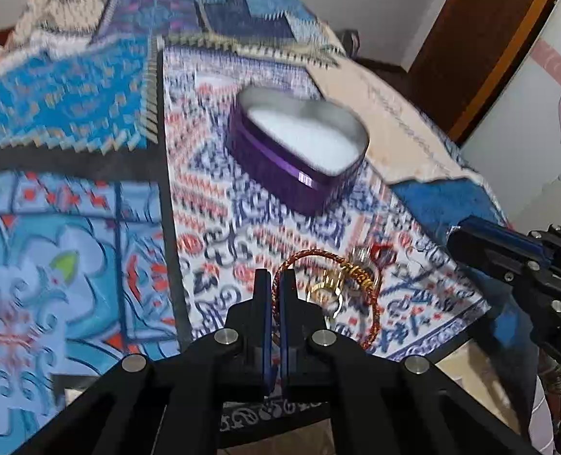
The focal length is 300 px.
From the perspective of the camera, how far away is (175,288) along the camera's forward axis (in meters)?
0.142

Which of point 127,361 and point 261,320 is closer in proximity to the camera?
point 127,361

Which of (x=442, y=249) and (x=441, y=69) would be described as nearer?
(x=442, y=249)

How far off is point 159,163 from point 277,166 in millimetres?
80

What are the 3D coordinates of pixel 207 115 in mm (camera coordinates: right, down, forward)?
(-54, -82, 205)

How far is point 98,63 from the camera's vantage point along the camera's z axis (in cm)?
23.2

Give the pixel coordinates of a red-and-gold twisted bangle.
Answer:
[325,258]

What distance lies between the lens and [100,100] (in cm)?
19.4

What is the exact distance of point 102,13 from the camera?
370 millimetres

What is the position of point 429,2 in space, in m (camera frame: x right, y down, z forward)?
(1.059, -1.538, 1.432)

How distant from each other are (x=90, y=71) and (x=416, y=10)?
2.159 m

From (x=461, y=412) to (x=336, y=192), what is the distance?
0.139 metres

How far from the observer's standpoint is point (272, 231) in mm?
165

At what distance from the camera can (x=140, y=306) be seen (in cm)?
12.9

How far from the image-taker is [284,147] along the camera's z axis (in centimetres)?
16.0

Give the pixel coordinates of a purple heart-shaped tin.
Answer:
[299, 142]

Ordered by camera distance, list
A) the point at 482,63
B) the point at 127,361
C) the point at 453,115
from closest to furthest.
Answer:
the point at 127,361 → the point at 482,63 → the point at 453,115

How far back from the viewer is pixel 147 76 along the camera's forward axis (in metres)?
0.214

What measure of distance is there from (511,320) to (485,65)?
1.815 meters
